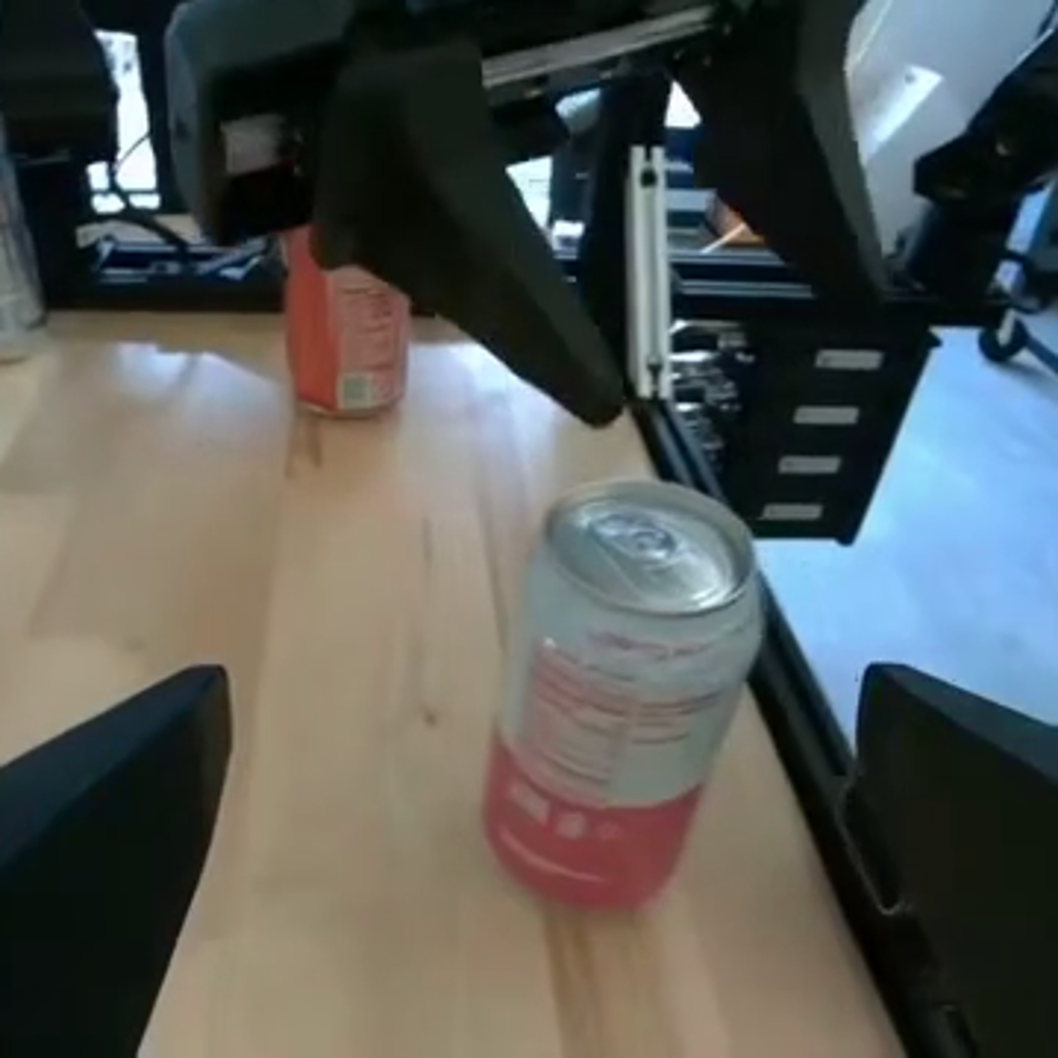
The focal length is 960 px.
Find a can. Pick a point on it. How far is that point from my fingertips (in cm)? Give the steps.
Where the fingertips would meet: pixel (531, 705), depth ≈ 11.0 cm
Can: pixel (627, 706), depth ≈ 22.9 cm
Ahead = object depth - fingertip depth = 22.9 - 11.0 = 11.9 cm
Right of the fingertips ≈ 3.4 cm
Down from the fingertips ≈ 2.1 cm
Straight-line distance = √(ahead² + right² + down²) = √(11.9² + 3.4² + 2.1²) = 12.6 cm
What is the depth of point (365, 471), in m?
0.47
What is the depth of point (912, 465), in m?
2.04
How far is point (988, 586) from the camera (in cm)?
172.4
